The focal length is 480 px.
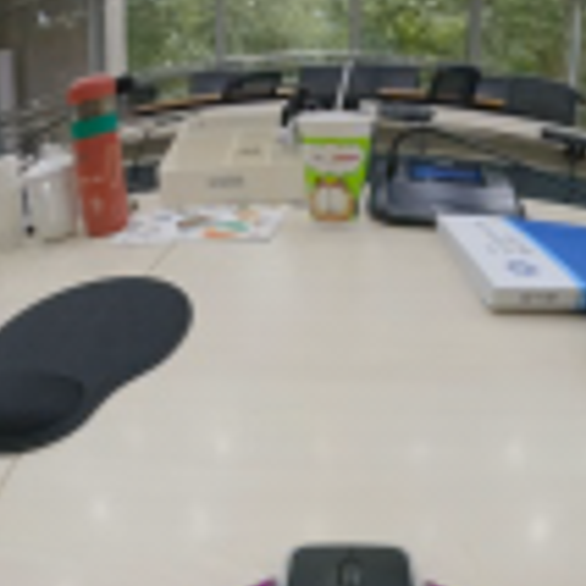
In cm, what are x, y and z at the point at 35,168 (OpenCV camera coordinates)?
(-36.7, -19.8, 60.6)

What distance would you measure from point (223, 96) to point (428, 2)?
3201 millimetres

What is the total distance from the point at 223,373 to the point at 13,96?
6.043m

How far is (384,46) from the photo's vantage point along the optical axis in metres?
4.703

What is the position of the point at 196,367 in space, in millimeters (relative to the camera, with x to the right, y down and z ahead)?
(-69, 51, 338)

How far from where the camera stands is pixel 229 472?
0.246 m

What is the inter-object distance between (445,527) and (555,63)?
595.9 centimetres

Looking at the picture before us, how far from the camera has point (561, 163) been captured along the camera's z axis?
156.3 cm

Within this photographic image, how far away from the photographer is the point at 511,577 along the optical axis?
0.174 meters

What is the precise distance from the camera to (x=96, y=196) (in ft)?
1.967

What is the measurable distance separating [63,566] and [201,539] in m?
0.075

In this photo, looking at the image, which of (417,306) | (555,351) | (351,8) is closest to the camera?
(555,351)

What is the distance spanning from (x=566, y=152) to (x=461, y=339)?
61.53 inches

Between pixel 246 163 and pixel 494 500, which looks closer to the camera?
pixel 494 500

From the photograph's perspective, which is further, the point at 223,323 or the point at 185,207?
the point at 185,207

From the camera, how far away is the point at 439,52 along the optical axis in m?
4.678

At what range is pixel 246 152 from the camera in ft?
2.320

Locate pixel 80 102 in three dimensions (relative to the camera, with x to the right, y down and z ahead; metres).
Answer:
(-0.276, -0.262, 0.547)

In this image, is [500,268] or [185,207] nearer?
[500,268]

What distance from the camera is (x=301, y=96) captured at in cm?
67.3

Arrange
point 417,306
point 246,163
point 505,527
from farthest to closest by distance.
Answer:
point 246,163 > point 417,306 > point 505,527

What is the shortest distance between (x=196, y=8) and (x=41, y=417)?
5.464 m

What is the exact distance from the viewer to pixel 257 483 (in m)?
0.239
